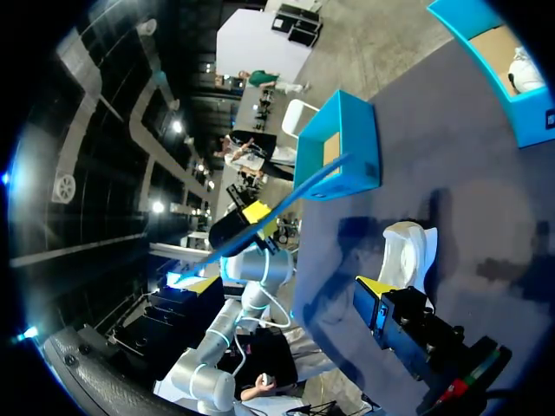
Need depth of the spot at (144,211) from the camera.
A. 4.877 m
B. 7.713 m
A

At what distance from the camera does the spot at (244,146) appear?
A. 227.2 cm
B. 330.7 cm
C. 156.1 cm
A

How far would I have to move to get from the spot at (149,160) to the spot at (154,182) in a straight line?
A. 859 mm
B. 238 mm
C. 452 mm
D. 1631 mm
A

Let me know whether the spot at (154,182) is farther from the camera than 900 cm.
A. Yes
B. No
B

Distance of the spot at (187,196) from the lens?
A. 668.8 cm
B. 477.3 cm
A

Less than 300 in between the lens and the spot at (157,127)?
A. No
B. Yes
B

